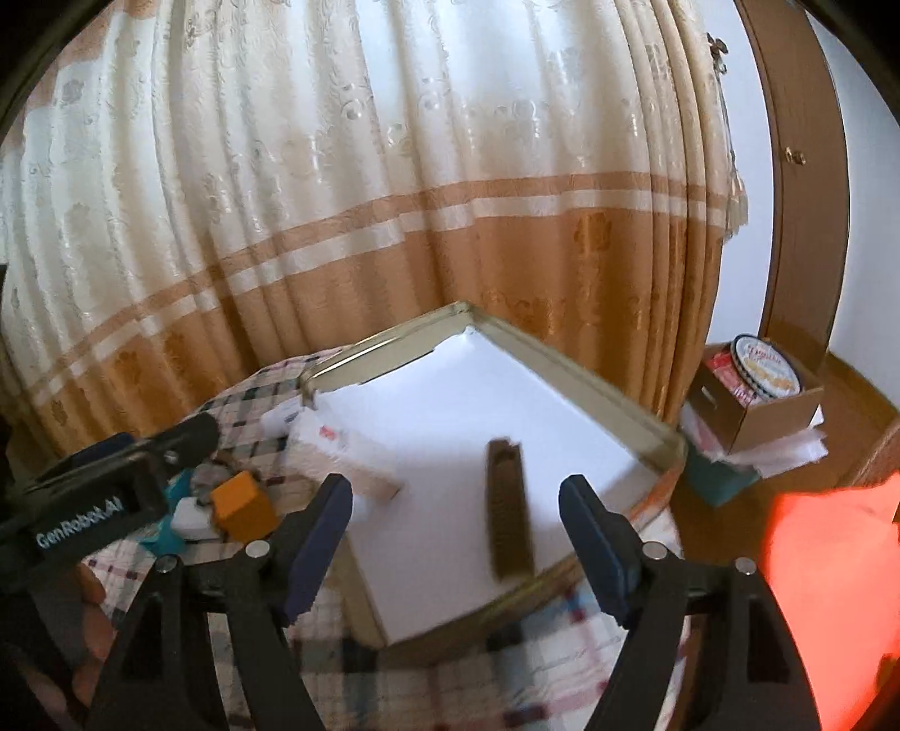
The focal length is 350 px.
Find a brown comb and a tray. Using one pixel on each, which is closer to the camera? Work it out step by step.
Brown comb: at (509, 509), depth ≈ 19.1 cm
Tray: at (591, 405), depth ≈ 24.1 cm
Depths: 19.1 < 24.1
Closer: brown comb
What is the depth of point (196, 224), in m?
0.37
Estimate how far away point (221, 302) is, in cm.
45.5
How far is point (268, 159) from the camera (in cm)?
33.7
